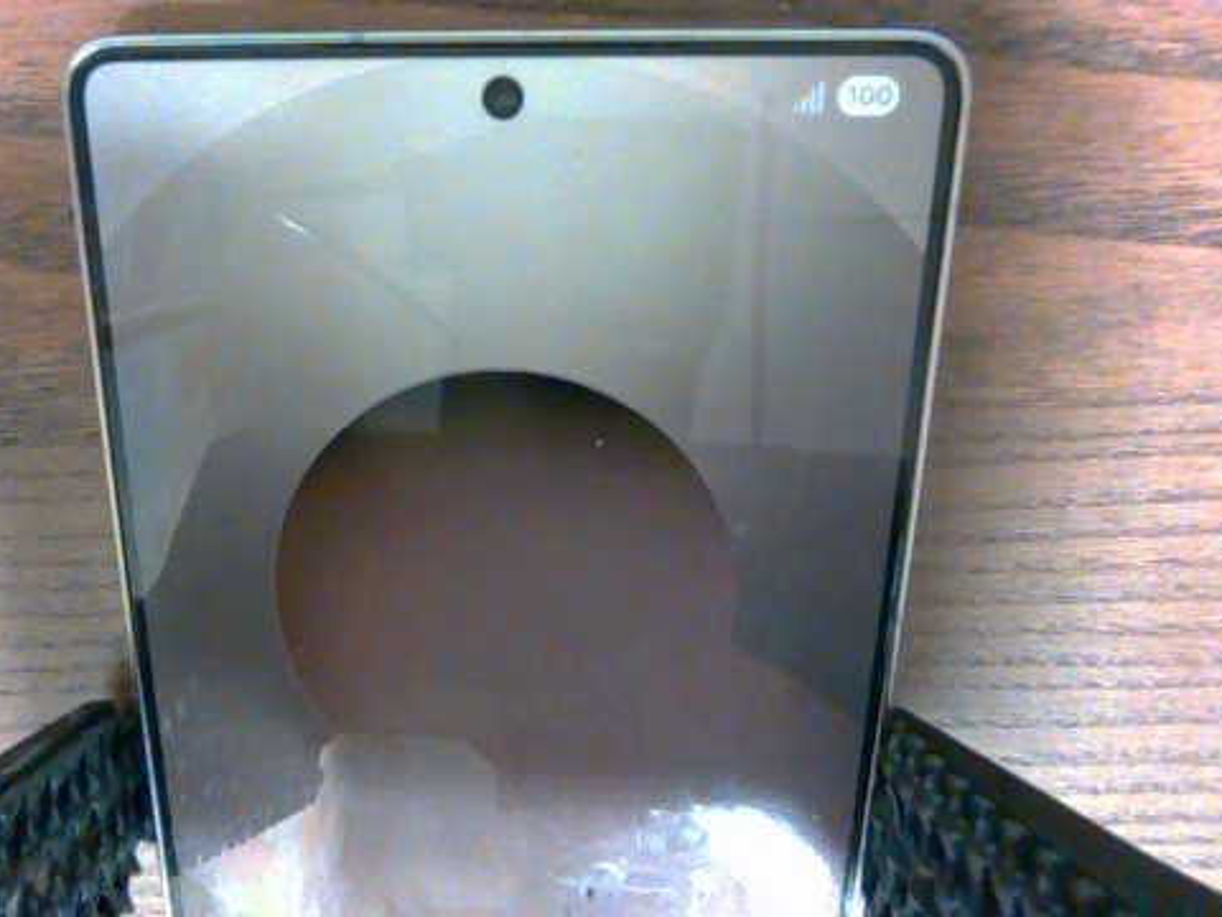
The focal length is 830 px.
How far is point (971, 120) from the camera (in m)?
0.08
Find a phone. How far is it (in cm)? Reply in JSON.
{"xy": [515, 276], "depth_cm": 7.4}
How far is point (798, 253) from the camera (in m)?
0.07
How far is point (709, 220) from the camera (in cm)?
7.3
